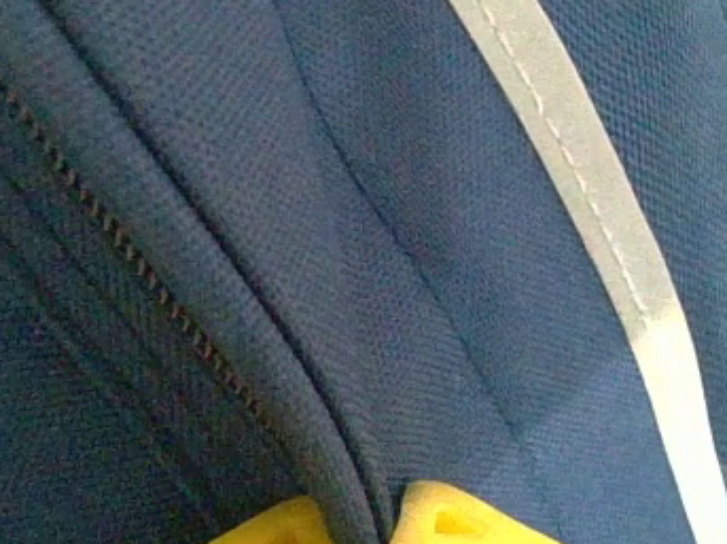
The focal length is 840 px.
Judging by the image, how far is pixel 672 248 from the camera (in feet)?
0.40

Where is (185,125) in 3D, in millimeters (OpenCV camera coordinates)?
(-15, -12, 70)

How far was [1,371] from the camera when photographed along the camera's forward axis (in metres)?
0.08

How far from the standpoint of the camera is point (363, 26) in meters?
0.09

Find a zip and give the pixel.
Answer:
(107,225)

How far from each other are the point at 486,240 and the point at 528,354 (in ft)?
0.06

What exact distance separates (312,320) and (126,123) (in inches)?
0.95

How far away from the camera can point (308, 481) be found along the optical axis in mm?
77

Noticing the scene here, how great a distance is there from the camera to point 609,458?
0.392 feet

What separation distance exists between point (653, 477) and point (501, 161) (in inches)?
2.28

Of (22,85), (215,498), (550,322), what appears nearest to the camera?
(22,85)

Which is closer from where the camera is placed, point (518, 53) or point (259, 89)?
point (259, 89)

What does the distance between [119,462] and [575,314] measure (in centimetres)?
6.1

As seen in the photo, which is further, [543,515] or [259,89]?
[543,515]

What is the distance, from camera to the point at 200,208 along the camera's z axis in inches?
2.78

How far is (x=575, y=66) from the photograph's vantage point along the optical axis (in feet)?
0.35

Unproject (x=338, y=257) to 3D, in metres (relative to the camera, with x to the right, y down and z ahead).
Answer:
(-0.003, -0.002, 0.085)

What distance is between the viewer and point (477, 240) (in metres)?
0.10
